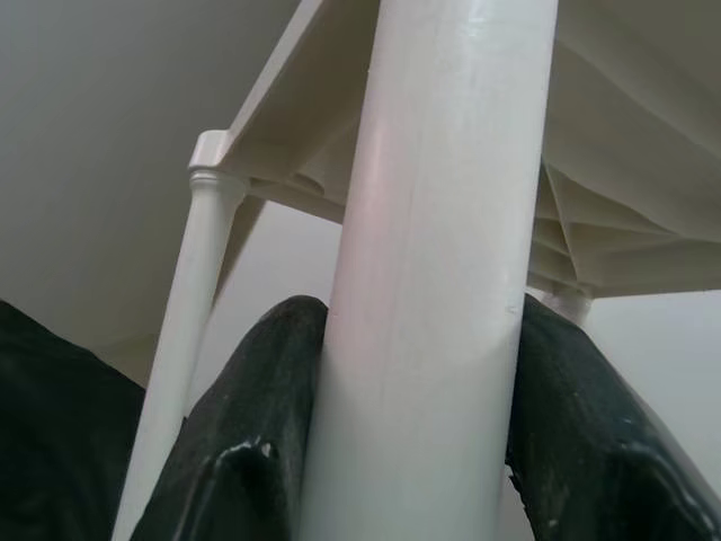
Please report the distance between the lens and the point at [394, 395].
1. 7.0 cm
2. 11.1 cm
1.

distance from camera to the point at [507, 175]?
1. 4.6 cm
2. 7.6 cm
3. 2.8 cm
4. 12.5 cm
2.

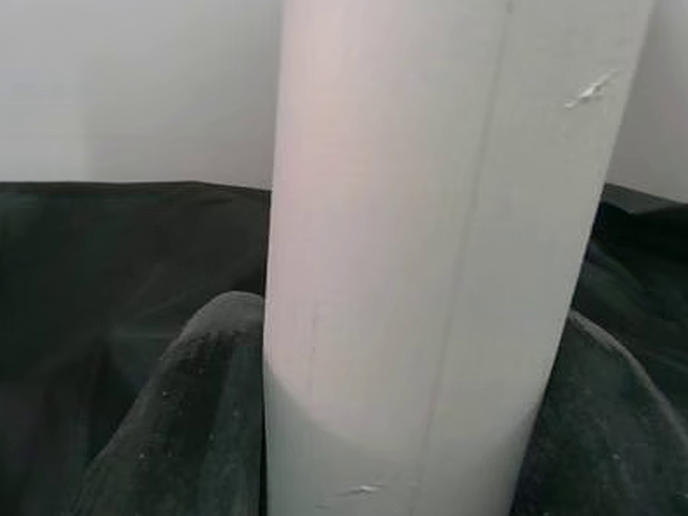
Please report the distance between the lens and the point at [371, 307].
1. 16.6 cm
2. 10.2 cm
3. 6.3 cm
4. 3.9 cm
3.

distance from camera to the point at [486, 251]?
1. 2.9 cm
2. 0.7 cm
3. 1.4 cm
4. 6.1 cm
4.

